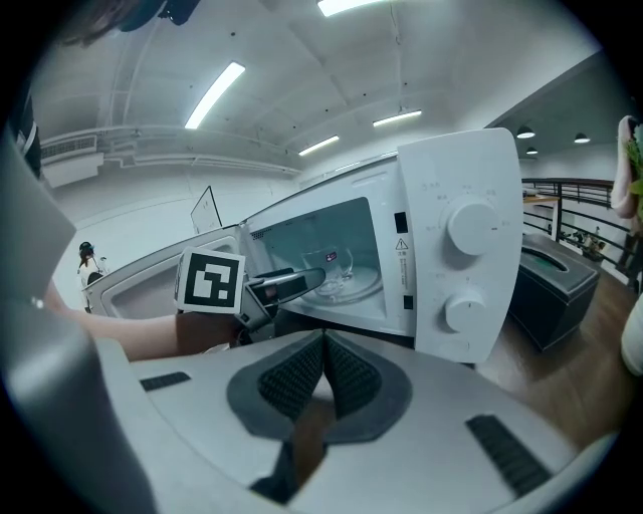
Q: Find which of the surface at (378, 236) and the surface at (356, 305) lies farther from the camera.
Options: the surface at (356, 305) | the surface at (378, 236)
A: the surface at (356, 305)
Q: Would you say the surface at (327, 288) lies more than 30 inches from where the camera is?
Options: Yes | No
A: No
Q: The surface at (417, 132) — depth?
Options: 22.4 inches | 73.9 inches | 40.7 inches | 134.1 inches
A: 134.1 inches
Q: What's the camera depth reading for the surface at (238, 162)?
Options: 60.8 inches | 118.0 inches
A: 118.0 inches
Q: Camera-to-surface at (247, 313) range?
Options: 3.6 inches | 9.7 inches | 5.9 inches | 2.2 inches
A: 5.9 inches
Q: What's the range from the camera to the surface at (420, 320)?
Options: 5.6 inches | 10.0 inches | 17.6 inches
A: 5.6 inches
